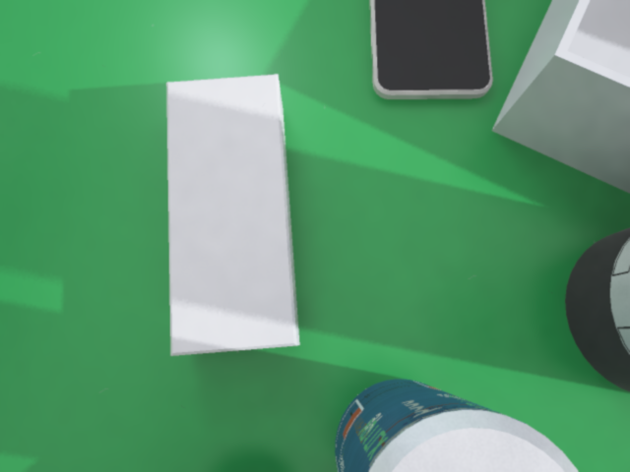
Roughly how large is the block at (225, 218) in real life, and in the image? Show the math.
Actual size ≈ 13.3 cm
Opposite edges: (215, 78), (235, 350)
Size in the image = √((235 - 215)² + (350 - 78)²) = 273 px
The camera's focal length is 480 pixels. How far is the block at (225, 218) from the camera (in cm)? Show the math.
Distance from the camera = focal length × actual size / size in the image = 480 × 13.3 / 273 = 23.4 cm
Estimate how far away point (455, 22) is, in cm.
28.3
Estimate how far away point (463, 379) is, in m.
0.248
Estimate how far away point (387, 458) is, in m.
0.129
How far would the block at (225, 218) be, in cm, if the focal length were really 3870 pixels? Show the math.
Distance from the camera = focal length × actual size / size in the image = 3870 × 13.3 / 273 = 188.5 cm
